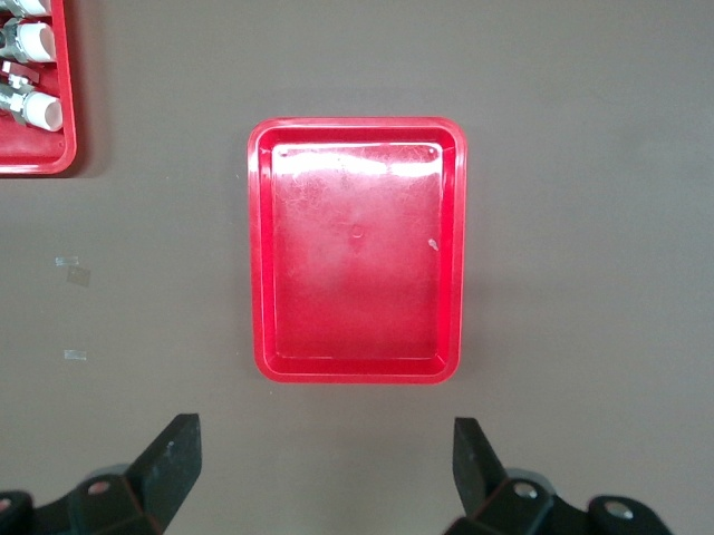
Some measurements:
the camera and the spot at (104, 203) more than 0.38 meters apart?
A) Yes
B) No
A)
What depth does the camera see the spot at (54, 334) at?
A) 0.306 meters
B) 0.594 meters
C) 0.158 meters
B)
how far away is the spot at (570, 253) from the camera in this shot
A) 1.918 meters
B) 0.560 meters
C) 1.036 meters
D) 3.550 meters
B)
